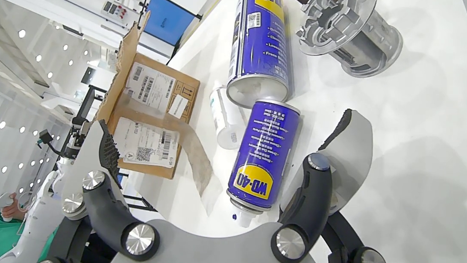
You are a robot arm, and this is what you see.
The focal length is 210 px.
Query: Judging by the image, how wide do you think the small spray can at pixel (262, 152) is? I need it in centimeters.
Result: 4.4 centimeters
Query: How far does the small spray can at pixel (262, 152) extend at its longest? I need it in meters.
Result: 0.125 meters
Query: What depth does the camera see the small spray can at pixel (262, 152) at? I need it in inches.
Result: 7.1 inches
